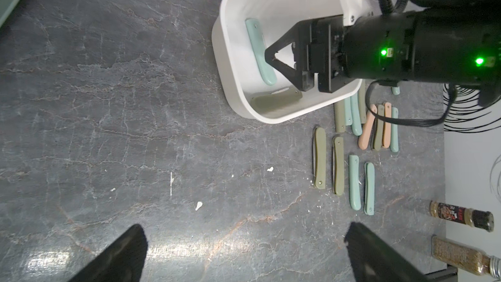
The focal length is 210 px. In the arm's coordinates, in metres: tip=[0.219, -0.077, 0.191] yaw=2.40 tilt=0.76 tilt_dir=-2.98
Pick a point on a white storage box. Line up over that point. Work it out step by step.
White storage box: at (274, 2)
Going straight down, the gripper lands at: (165, 173)
Error right in the picture ~ 0.136 m
Error up in the picture ~ 0.221 m
Picture right, in the arm's axes = (cos(yaw), sin(yaw)) = (cos(2.40), sin(2.40)) = (-0.737, 0.675)
Picture up, in the arm's axes = (-sin(yaw), cos(yaw)) = (-0.675, -0.737)
Move = error right * picture right + error up * picture up = 0.136 * (-0.737, 0.675) + 0.221 * (-0.675, -0.737) = (-0.249, -0.071) m
New position = tip + move = (0.219, -0.077) + (-0.249, -0.071) = (-0.030, -0.148) m
Length of the move = sqrt((-0.249)**2 + (-0.071)**2) = 0.259 m
Lined up to begin with (within 0.02 m)? 0.259 >= 0.02, so no
